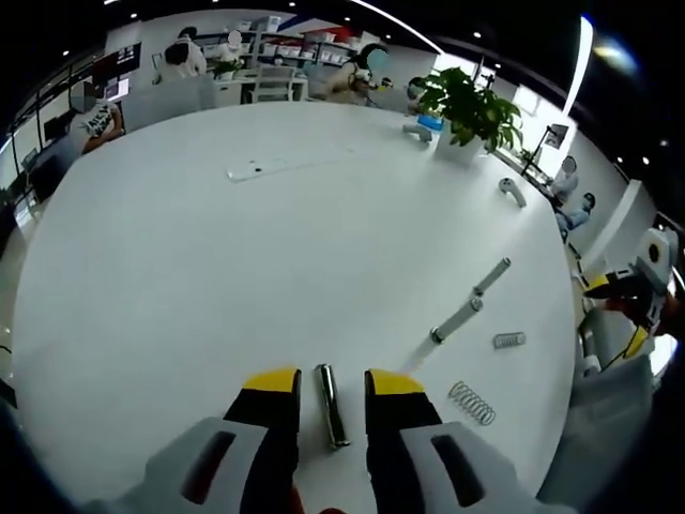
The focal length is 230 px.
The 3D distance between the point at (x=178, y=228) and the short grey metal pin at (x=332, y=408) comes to 23.3 centimeters.
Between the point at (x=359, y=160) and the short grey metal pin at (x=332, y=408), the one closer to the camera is the short grey metal pin at (x=332, y=408).
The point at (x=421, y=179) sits 42.0 centimeters from the camera.
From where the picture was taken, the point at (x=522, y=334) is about 20.3 centimeters away.
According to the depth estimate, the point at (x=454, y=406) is 14.4 centimeters from the camera.
